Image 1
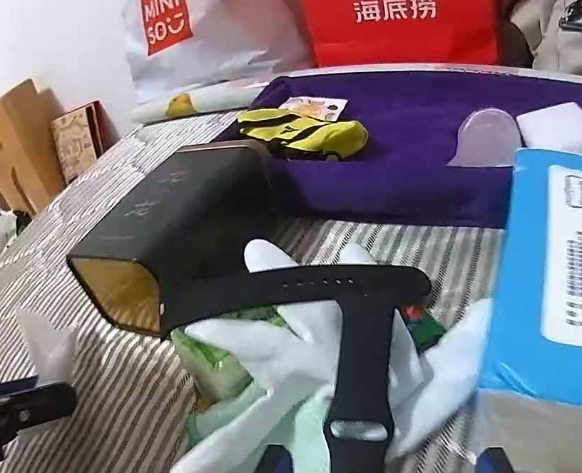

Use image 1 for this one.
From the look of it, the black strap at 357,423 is 15.3 centimeters from the camera.
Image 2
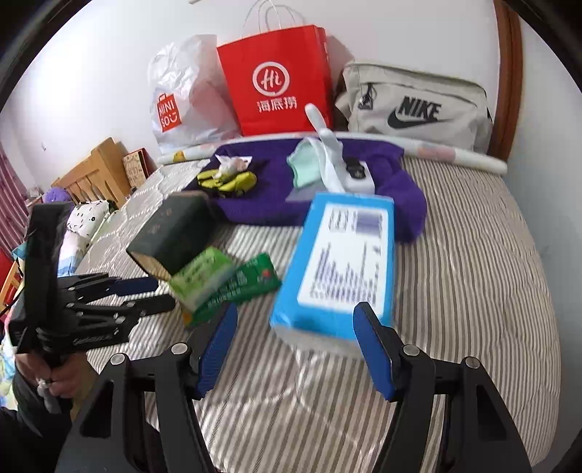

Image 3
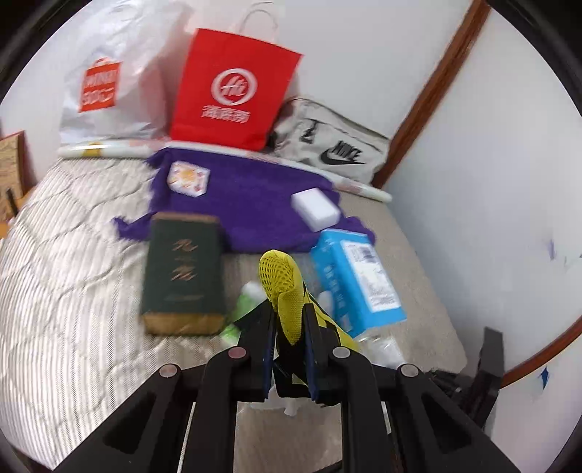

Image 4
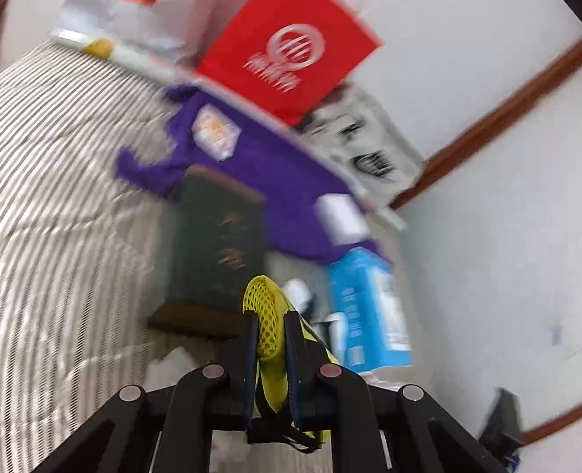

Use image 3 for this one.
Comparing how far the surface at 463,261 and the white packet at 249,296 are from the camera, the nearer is the white packet at 249,296.
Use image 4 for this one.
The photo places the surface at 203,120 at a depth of 30.8 centimeters.
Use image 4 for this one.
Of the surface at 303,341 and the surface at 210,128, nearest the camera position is the surface at 303,341.
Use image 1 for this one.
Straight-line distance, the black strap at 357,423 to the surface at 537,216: 11.1 centimeters.
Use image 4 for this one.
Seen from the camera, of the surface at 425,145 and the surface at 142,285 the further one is the surface at 425,145.
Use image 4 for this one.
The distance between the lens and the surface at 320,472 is 19.1 centimeters.
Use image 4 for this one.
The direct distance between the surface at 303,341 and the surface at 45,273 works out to 17.8 centimeters.
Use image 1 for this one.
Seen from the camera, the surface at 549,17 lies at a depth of 38.5 centimeters.
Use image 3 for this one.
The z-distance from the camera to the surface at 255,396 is 6.3 centimeters.
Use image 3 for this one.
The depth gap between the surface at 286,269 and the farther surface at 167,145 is 24.3 centimeters.
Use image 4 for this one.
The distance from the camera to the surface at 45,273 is 12.6 centimeters.
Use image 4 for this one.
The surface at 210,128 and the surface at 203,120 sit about 1.5 centimeters from each other.
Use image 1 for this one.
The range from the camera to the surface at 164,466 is 18.0 centimeters.
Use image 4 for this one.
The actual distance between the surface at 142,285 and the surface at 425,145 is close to 85.6 centimeters.
